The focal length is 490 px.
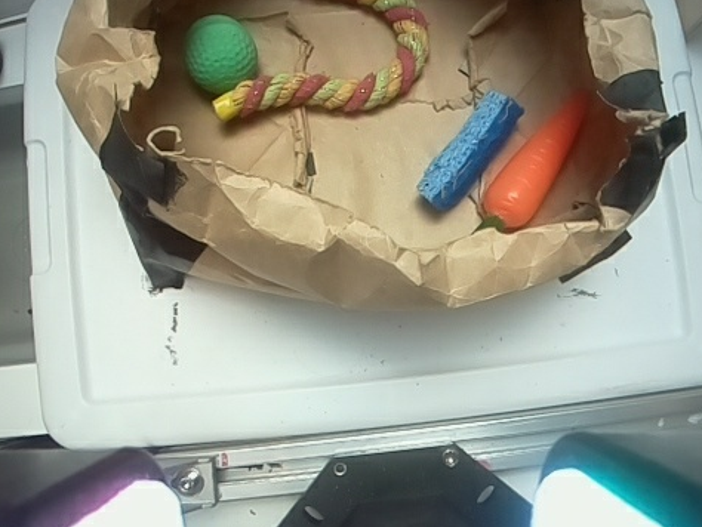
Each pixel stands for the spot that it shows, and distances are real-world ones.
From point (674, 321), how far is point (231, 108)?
0.936 feet

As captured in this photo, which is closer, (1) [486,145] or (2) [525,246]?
(2) [525,246]

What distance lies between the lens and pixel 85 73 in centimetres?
19.3

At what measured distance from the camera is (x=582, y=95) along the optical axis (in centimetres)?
29.1

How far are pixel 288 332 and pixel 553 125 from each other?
19.4 centimetres

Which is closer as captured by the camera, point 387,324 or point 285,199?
point 285,199

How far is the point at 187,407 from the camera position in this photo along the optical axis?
0.903 feet

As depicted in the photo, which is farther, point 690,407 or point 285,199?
point 690,407

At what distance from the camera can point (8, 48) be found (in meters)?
0.313

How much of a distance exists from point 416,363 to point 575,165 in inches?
5.83

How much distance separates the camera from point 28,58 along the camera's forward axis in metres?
0.307

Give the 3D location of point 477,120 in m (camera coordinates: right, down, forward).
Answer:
(0.070, -0.079, 0.277)

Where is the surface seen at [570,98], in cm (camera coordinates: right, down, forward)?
(13.0, -9.8, 29.4)

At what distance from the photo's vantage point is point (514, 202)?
10.63 inches

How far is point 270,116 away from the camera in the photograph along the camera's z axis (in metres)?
0.299

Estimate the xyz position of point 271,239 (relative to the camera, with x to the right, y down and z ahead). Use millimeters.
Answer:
(-29, -9, 183)

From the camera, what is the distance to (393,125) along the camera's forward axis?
0.301 meters

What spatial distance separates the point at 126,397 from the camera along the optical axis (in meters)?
0.277

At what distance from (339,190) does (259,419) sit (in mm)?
142

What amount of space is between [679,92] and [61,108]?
38.3 cm

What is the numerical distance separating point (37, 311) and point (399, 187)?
0.230 meters
